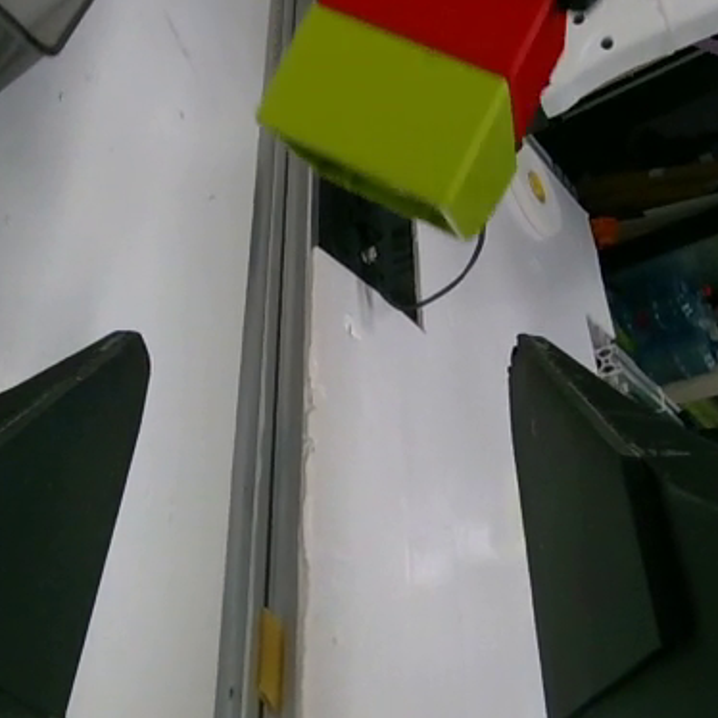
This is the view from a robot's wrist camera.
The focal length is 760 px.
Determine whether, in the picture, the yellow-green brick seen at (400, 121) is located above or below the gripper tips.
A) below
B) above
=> B)
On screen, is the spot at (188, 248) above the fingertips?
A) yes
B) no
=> A)
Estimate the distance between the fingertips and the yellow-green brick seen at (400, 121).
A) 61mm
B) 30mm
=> A)
